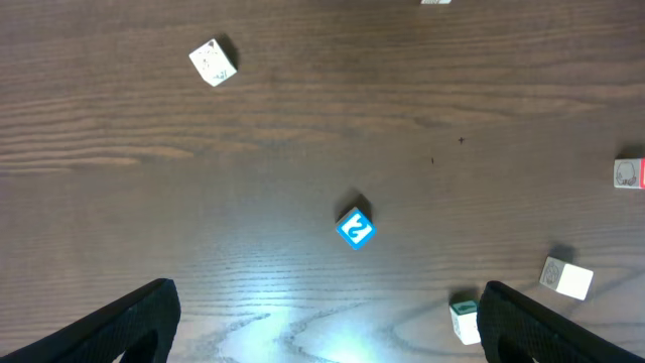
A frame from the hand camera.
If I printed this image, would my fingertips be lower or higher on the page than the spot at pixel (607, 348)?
higher
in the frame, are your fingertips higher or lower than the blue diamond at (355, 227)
lower
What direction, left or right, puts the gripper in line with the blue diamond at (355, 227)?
right
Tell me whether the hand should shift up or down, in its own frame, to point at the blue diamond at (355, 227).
down
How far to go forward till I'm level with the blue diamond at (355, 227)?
20.2 centimetres
